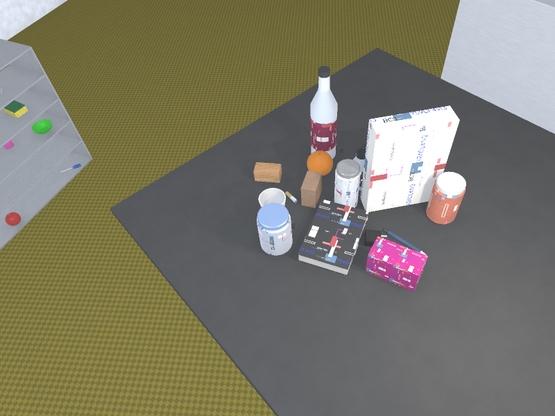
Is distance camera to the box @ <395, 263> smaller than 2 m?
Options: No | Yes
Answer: Yes
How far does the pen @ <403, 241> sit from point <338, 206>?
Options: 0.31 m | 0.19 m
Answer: 0.19 m
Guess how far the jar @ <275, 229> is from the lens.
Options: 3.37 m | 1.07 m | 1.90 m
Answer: 1.07 m
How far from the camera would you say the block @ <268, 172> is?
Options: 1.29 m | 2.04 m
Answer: 1.29 m
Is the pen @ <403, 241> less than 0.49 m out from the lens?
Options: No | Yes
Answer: No
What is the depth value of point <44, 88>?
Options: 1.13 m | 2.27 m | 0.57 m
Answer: 2.27 m
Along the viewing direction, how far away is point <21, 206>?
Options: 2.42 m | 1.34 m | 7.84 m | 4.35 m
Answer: 2.42 m
